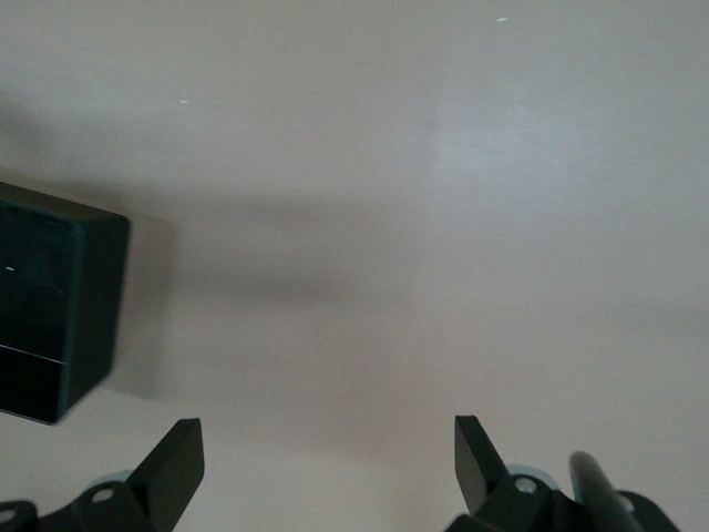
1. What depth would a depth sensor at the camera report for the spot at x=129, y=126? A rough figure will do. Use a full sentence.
The z-distance from the camera to the spot at x=129, y=126 is 503 millimeters.
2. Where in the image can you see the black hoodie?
I can't answer that: there isn't a black hoodie in the photo.
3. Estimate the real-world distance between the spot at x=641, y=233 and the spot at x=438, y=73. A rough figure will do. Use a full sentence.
The vector from the spot at x=641, y=233 to the spot at x=438, y=73 has a length of 288 millimeters.
